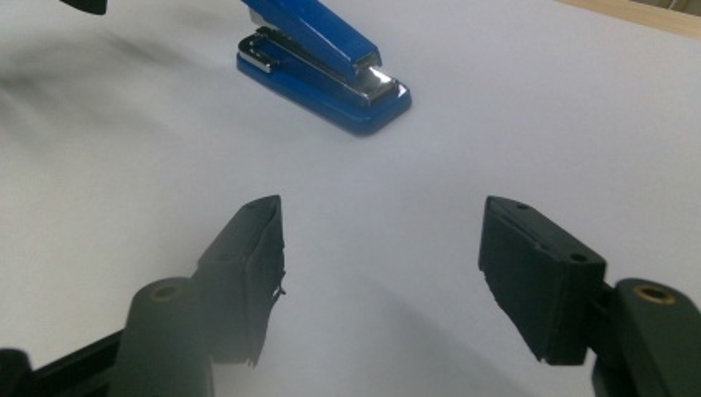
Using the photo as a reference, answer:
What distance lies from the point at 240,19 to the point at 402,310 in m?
0.300

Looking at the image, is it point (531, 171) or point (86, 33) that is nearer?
point (531, 171)

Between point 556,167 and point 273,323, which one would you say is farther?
point 556,167

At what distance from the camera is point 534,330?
7.5 centimetres

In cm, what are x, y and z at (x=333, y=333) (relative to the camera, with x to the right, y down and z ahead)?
(-0.6, 5.2, 13.8)

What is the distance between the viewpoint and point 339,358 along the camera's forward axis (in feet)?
0.431

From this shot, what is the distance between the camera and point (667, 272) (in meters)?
0.148

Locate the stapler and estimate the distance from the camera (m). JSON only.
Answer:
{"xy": [323, 63], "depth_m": 0.220}

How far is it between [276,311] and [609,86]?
0.248 meters

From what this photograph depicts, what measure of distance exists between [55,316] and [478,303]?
0.172 metres

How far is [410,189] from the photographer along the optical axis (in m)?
0.183

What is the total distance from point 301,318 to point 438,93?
168 mm

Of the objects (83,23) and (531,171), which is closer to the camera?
(531,171)

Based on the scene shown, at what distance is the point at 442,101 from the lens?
23.0cm

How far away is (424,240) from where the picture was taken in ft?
0.535

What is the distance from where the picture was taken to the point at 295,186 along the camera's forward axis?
188mm

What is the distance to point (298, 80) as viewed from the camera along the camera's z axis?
0.764 ft

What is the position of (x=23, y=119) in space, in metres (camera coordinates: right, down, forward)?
(-0.217, -0.052, 0.238)
